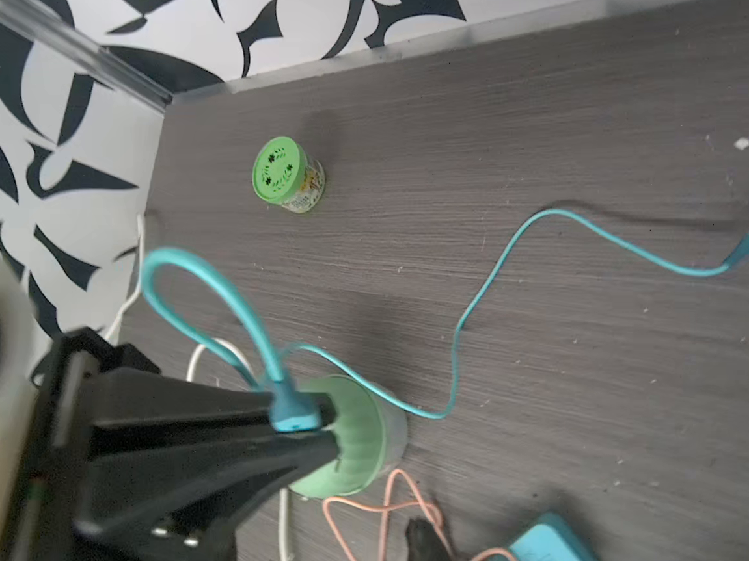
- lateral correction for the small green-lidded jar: 6.0 cm left
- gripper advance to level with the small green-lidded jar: 40.1 cm
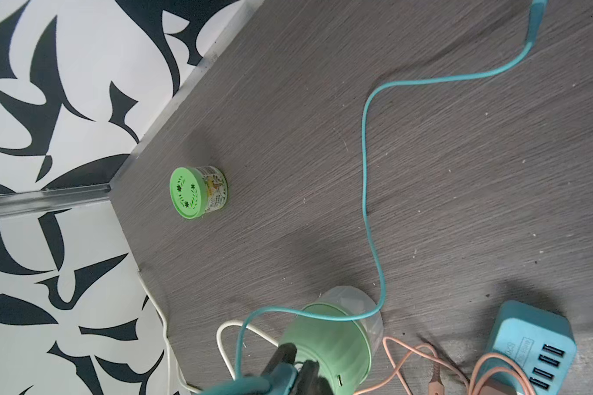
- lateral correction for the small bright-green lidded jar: 14.3 cm left
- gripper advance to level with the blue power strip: 10.9 cm
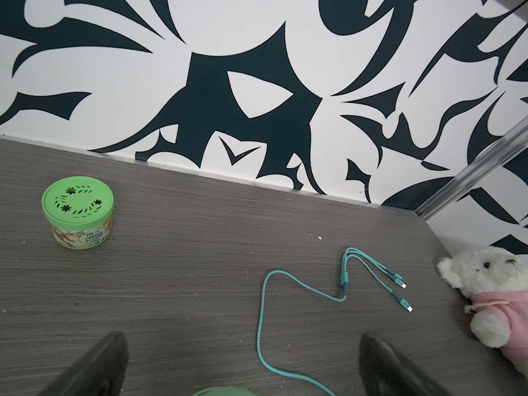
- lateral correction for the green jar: 17.6 cm left
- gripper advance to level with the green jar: 17.4 cm
